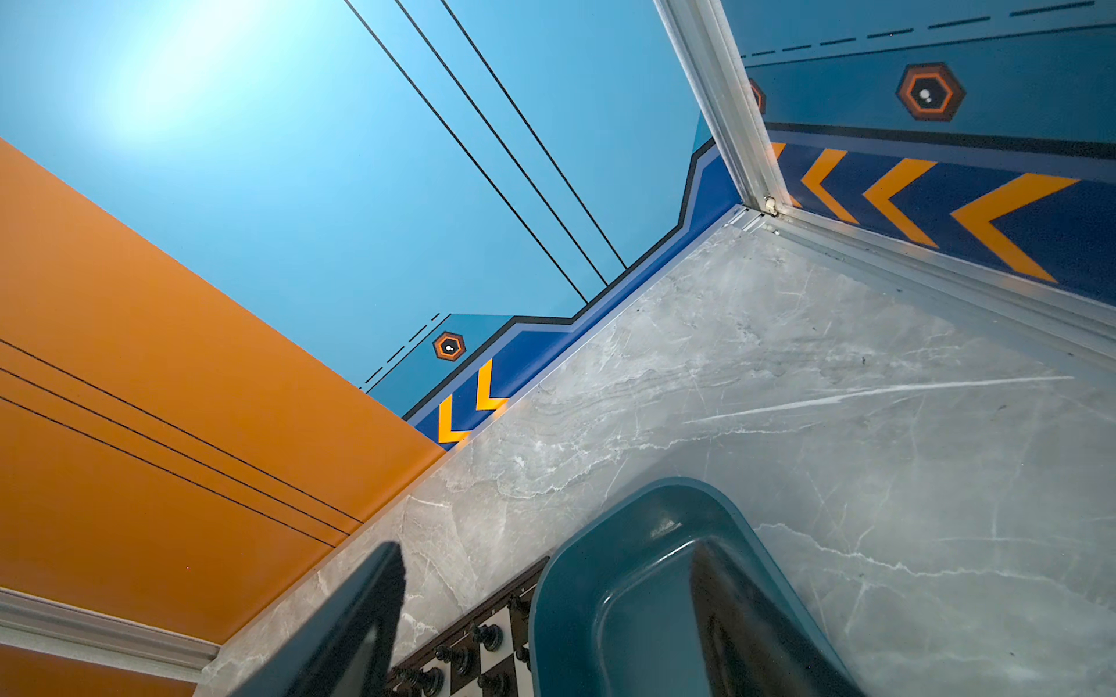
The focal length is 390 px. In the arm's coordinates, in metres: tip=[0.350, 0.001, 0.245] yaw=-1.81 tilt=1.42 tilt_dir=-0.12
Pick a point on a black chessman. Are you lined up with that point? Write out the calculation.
Black chessman: pixel (486, 632)
Where the gripper would land, going straight down: below the picture
Error right in the picture: about -0.219 m
Error up in the picture: about 0.076 m
Picture right, in the arm's axes = (cos(yaw), sin(yaw)) = (cos(-1.81), sin(-1.81)) = (-0.237, -0.972)
Picture up, in the arm's axes = (-sin(yaw), cos(yaw)) = (0.972, -0.237)
Move = error right * picture right + error up * picture up = -0.219 * (-0.237, -0.972) + 0.076 * (0.972, -0.237) = (0.126, 0.195) m
New position = tip + move = (0.350, 0.001) + (0.126, 0.195) = (0.476, 0.196) m
Distance to move = sqrt(0.126^2 + 0.195^2) = 0.232 m
Lined up (within 0.02 m)? 0.232 >= 0.02, so no
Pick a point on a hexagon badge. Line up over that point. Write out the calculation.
Hexagon badge: pixel (932, 93)
Where the gripper would land, going straight down: below the picture
Error right in the picture: about 0.257 m
Error up in the picture: about 0.278 m
Picture right, in the arm's axes = (cos(yaw), sin(yaw)) = (cos(-1.81), sin(-1.81)) = (-0.237, -0.972)
Picture up, in the arm's axes = (-sin(yaw), cos(yaw)) = (0.972, -0.237)
Move = error right * picture right + error up * picture up = 0.257 * (-0.237, -0.972) + 0.278 * (0.972, -0.237) = (0.209, -0.316) m
New position = tip + move = (0.350, 0.001) + (0.209, -0.316) = (0.559, -0.315) m
Distance to move = sqrt(0.209^2 + (-0.316)^2) = 0.379 m
Lined up before moving (within 0.02 m)? 0.379 >= 0.02, so no
